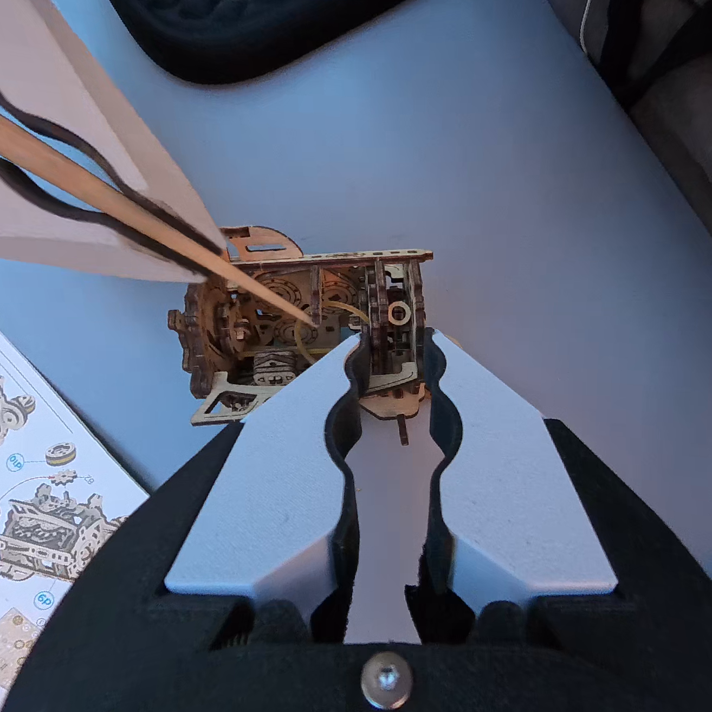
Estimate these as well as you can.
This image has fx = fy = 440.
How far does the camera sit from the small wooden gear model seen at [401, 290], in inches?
6.1
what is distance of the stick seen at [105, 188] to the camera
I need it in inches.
4.6
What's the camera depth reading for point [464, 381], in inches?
4.2
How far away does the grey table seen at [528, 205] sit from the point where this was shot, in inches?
8.7
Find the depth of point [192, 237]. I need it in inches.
5.0
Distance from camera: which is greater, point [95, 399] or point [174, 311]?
point [95, 399]
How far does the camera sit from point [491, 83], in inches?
9.1
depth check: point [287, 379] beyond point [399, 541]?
Nope
